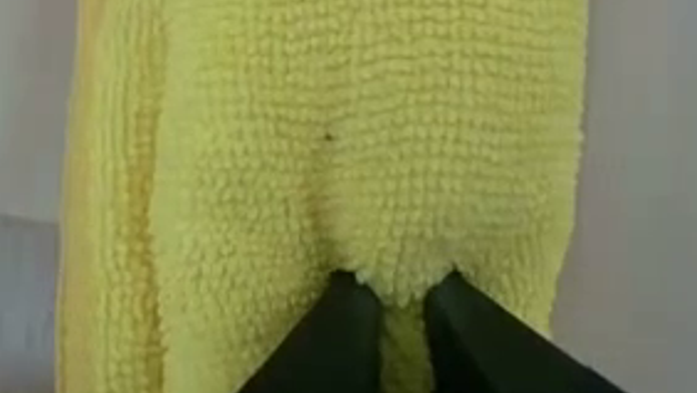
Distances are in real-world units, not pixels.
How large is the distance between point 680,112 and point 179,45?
0.269 ft

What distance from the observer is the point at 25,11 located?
13.3 cm

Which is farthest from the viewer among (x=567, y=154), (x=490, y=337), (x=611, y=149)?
(x=611, y=149)

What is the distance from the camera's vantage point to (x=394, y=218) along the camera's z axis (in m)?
0.099

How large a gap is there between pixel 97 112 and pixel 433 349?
57 millimetres

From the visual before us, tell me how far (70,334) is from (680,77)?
0.104 meters

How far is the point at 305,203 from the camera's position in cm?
10.1

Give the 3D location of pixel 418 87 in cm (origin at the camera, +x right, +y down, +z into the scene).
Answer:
(0.9, -1.3, 9.9)

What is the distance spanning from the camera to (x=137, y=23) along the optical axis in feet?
0.366

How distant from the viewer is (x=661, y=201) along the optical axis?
0.132 metres

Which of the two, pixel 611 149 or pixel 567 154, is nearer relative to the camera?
pixel 567 154

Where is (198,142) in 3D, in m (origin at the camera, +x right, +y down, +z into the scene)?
(-0.019, -0.007, 0.101)

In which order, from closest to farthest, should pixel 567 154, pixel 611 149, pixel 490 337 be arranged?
pixel 490 337, pixel 567 154, pixel 611 149

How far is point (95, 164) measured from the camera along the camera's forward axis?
11.0 cm

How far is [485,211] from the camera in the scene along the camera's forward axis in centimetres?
10.1

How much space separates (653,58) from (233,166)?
0.249 ft

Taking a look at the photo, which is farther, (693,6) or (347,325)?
(693,6)

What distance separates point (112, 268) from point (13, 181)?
34mm

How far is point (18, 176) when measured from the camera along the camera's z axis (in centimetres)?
12.9

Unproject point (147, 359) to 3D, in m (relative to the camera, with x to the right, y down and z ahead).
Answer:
(-0.027, 0.022, 0.106)

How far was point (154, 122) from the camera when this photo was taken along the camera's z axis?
0.360ft

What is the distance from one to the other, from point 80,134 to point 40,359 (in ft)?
0.126
